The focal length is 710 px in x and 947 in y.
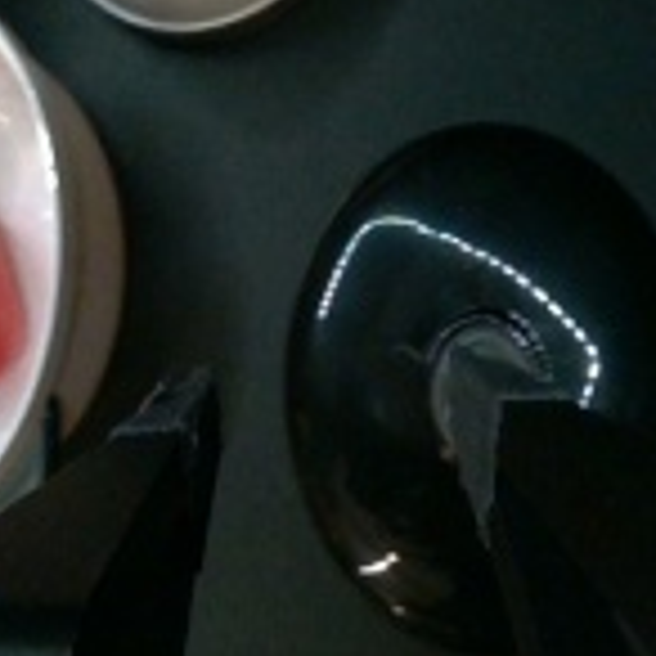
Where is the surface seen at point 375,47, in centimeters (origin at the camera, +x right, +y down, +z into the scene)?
(1.4, -6.3, 21.2)

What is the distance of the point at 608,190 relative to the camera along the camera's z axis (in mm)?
194

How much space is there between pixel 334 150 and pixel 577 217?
71mm

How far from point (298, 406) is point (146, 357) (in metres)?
0.052

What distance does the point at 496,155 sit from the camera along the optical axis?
0.649ft

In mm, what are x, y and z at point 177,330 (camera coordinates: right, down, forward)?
(-48, 0, 221)

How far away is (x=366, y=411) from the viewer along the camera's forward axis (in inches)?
7.92

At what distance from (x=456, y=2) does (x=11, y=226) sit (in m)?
0.149

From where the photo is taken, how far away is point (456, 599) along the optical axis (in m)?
0.200

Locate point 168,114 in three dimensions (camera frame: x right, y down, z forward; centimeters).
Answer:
(-5.1, -5.1, 22.3)

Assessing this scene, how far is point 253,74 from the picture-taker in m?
0.218

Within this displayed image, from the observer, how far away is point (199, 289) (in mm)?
220

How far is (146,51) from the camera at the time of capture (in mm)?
225

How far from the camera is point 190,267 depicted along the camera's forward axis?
221mm

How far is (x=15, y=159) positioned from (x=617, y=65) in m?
0.185

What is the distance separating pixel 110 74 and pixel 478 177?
121 millimetres

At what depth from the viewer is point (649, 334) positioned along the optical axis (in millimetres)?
191

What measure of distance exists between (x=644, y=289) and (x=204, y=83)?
0.450 ft
